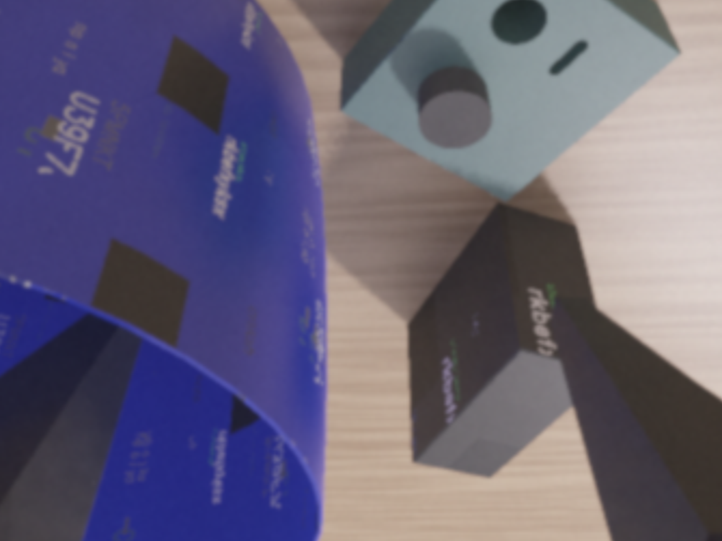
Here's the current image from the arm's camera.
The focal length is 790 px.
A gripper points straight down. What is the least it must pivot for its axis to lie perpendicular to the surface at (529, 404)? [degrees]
About 0°
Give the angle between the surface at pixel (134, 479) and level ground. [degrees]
About 87°
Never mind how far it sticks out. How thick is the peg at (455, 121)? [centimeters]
About 2.2 centimeters
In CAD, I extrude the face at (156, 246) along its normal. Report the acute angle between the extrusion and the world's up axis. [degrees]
About 89°
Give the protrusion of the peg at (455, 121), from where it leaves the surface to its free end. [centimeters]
About 1.3 centimeters
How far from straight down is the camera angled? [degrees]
About 50°
